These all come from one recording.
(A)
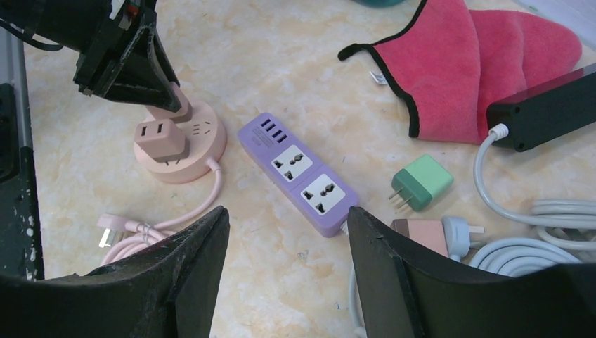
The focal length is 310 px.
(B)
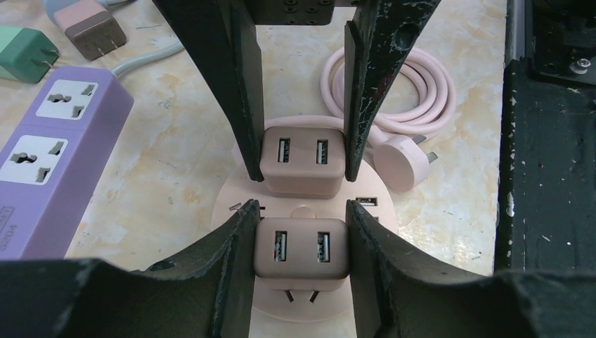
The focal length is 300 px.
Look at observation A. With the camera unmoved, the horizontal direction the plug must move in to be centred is left.
